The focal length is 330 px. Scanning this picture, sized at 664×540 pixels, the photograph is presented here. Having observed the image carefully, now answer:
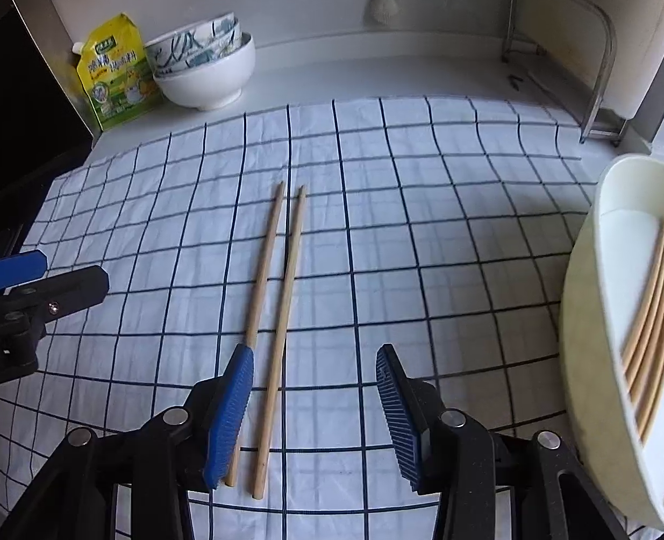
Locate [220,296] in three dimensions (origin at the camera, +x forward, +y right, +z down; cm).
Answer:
(23.2, -8.1, 1.9)

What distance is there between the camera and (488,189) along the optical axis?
0.847 feet

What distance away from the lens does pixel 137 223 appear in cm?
28.4

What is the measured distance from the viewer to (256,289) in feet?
0.74

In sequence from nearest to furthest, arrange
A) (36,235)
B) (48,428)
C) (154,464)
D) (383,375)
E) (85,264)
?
(154,464)
(383,375)
(48,428)
(85,264)
(36,235)

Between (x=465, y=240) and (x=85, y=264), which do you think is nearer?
(x=465, y=240)

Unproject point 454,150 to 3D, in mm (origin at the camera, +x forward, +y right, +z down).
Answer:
(286, 117, -113)

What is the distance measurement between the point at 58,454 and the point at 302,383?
15.6 centimetres

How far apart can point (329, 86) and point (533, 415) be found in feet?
1.34

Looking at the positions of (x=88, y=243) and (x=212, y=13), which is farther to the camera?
(x=212, y=13)

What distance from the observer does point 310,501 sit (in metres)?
0.16

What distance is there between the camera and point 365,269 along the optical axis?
0.23 metres

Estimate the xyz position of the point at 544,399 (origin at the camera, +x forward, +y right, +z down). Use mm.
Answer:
(168, 138, 81)

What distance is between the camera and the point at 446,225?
0.24 meters

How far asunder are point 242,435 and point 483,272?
196 millimetres

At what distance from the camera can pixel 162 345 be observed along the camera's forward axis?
215 mm

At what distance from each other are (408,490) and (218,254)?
0.22 metres

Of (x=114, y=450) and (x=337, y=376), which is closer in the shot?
(x=114, y=450)

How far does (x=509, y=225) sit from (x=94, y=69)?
0.59 m

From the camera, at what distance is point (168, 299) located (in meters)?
0.23

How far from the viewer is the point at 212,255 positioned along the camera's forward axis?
0.25 metres

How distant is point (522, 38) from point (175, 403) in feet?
2.09

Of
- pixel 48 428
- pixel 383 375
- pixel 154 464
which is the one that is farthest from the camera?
pixel 48 428
